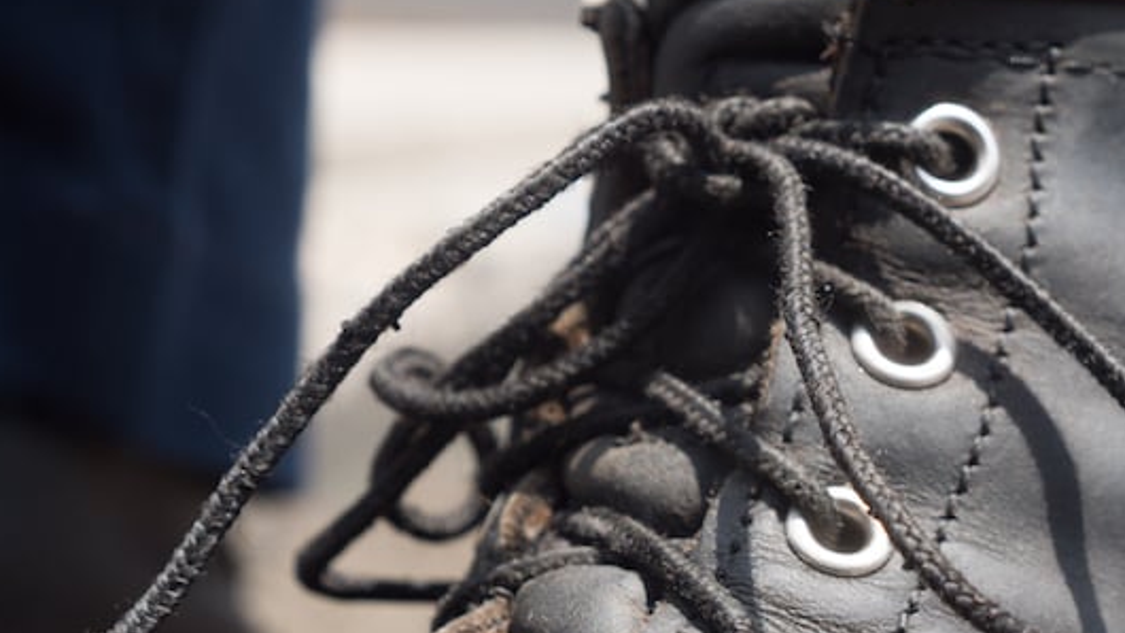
Question: Camera-to-boot tongue at pixel (754, 39) range? Report lengths in mm.
Answer: approx. 338 millimetres

Question: How far away from the viewer does pixel (663, 391) sit? Report lengths in mm.
Answer: approx. 328 millimetres

Question: At what distance from the camera does the black shoelace at pixel (576, 379) appear? Report lengths in mm.
Answer: approx. 336 millimetres

Question: the depth at pixel (926, 32)? Report lengths in mm.
Answer: approx. 331 millimetres

Question: Could you work out the distance between the black shoelace at pixel (576, 379) and the boot tongue at pixel (754, 39)? Report lengths in mm.
Answer: approx. 41 millimetres

Question: How far does pixel (758, 366) lie from the point of view of this shot? Report lengths in mm.
Answer: approx. 327 millimetres

